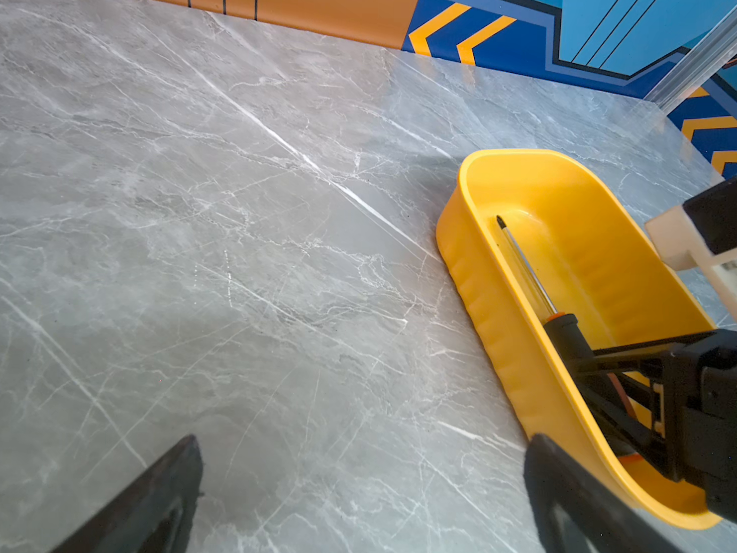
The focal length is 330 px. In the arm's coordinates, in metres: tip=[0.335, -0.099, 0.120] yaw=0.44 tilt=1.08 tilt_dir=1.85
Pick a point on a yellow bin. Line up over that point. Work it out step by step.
Yellow bin: at (483, 290)
Where the gripper would land: (308, 482)
Offset right in the image ≈ 0.110 m
Offset up in the image ≈ 0.110 m
Image right, in the arm's axes = (cos(yaw), sin(yaw)) = (cos(0.44), sin(0.44)) = (0.905, 0.426)
Image up, in the arm's axes = (-sin(yaw), cos(yaw)) = (-0.426, 0.905)
Move = offset right × image right + offset up × image up = 0.110 × (0.905, 0.426) + 0.110 × (-0.426, 0.905) = (0.053, 0.146) m
Goal = tip + move = (0.335, -0.099) + (0.053, 0.146) = (0.388, 0.047) m
Length of the move = √(0.053² + 0.146²) = 0.155 m
Lined up before the move (within 0.02 m)? 0.155 ≥ 0.02, so no
